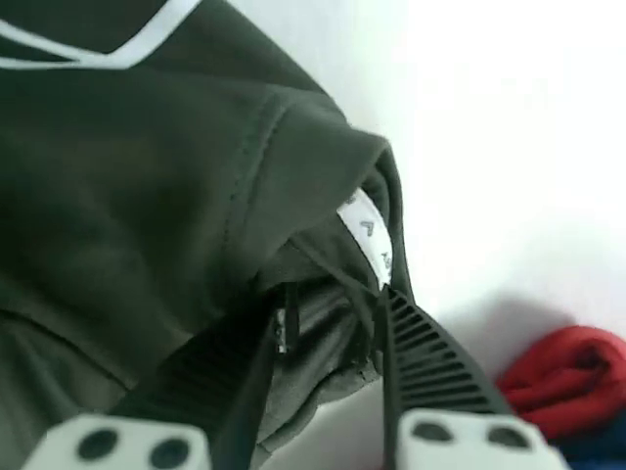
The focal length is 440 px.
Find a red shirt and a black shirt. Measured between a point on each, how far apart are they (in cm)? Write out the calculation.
Red shirt: pixel (563, 381), depth: about 13.0 cm
Black shirt: pixel (147, 177), depth: about 12.7 cm
Offset in the image plane: about 13.5 cm
Depth offset = 13.0 - 12.7 = 0.3 cm
Total distance = sqrt(offset in the image plane^2 + depth offset^2) = sqrt(13.5^2 + 0.3^2) = 13.5 cm
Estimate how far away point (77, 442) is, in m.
0.069
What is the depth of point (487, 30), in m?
0.119
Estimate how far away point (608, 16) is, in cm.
11.8
